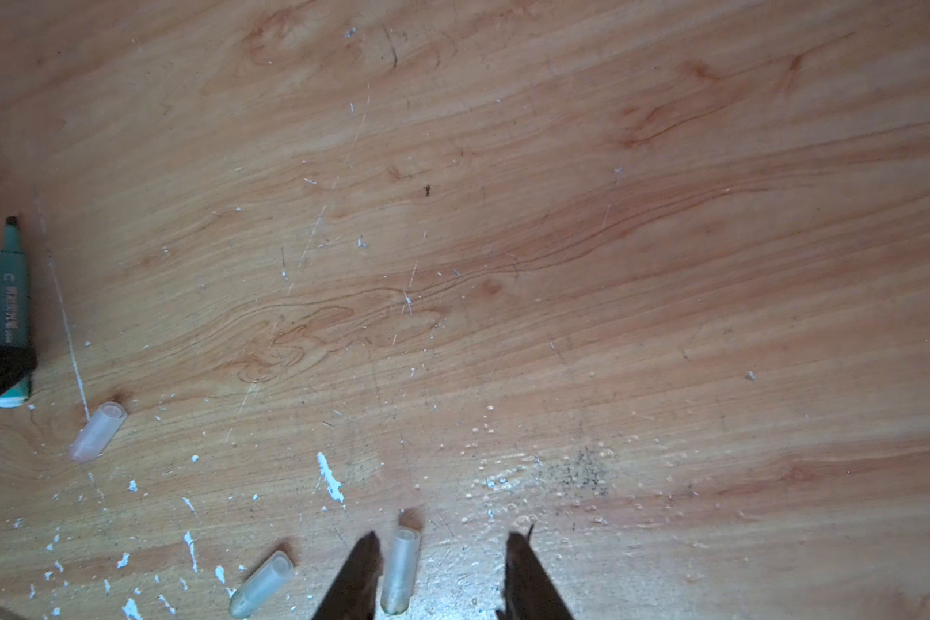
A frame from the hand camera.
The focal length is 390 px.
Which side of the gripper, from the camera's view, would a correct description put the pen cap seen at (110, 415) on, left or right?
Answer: left
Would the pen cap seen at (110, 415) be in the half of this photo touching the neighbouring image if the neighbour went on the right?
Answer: no
